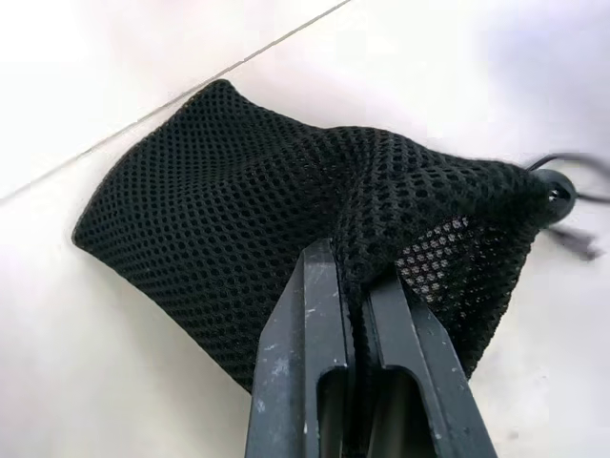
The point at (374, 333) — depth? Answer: 6.3 centimeters
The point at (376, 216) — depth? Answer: 7.2 centimeters
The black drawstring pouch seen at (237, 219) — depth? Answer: 13.0 centimeters
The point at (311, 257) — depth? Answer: 7.5 centimeters
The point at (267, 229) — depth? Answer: 12.5 centimeters
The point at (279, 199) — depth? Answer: 12.5 centimeters
